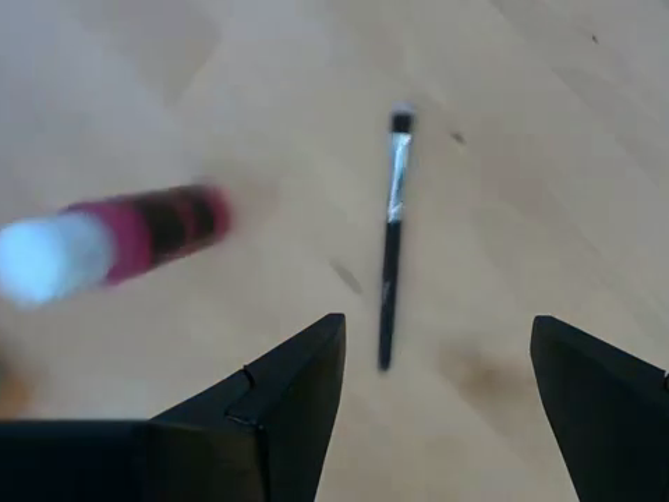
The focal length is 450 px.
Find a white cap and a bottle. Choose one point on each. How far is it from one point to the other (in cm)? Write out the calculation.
White cap: at (52, 251), depth: about 14.4 cm
Bottle: at (82, 248), depth: about 15.0 cm
Gap across the image: about 0.6 cm
Depth gap = 15.0 - 14.4 = 0.6 cm
Distance = sqrt(gap across the image^2 + depth gap^2) = sqrt(0.6^2 + 0.6^2) = 0.8 cm
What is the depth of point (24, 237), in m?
0.14
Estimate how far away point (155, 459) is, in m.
0.04
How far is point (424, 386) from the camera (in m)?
0.24
